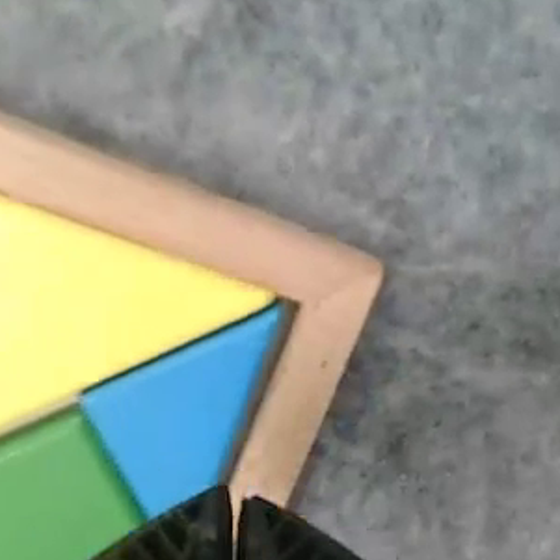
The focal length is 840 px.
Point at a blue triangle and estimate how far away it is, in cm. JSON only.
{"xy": [168, 419], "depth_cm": 13.7}
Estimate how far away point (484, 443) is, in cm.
14.5
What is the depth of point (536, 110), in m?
0.13
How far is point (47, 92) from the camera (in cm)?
12.5
